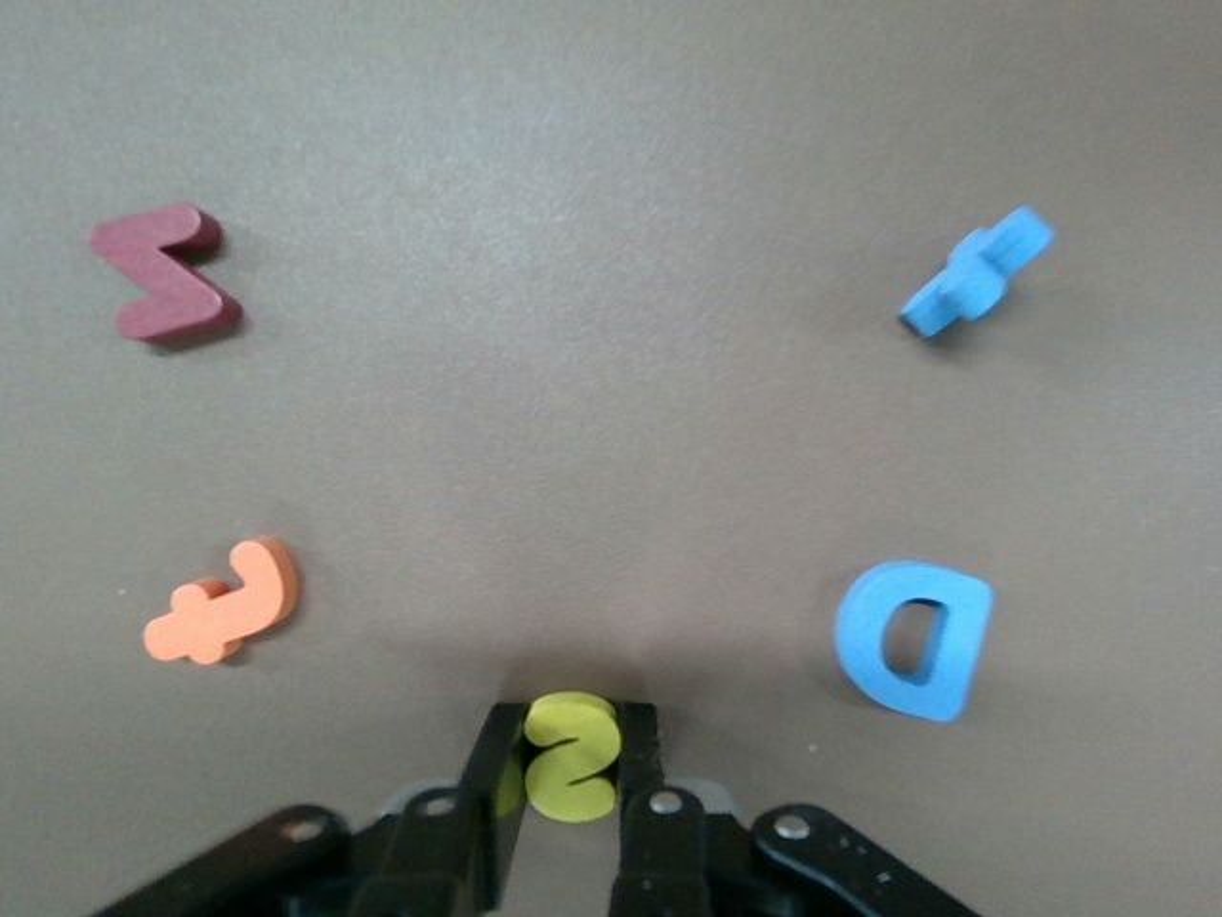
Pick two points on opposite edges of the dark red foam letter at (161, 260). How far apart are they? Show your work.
Physical span ≈ 2.5 cm
Edges: (149, 211), (181, 337)
Apparent span = √((181 - 149)² + (337 - 211)²) = 130 px
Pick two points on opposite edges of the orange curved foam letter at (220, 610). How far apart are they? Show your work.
Physical span ≈ 3.3 cm
Edges: (156, 658), (293, 558)
Apparent span = √((293 - 156)² + (658 - 558)²) = 170 px
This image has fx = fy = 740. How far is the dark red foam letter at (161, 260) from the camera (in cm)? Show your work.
Depth = focal length · physical span / apparent span = 740 · 2.5 / 130 = 14.2 cm
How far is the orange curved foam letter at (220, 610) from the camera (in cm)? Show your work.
Depth = focal length · physical span / apparent span = 740 · 3.3 / 170 = 14.4 cm
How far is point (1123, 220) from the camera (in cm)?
15.9
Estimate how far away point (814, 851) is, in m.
0.103
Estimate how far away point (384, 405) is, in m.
0.156
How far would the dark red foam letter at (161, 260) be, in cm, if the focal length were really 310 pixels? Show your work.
Depth = focal length · physical span / apparent span = 310 · 2.5 / 130 = 6.0 cm
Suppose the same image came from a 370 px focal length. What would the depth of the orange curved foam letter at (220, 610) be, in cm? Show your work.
Depth = focal length · physical span / apparent span = 370 · 3.3 / 170 = 7.2 cm
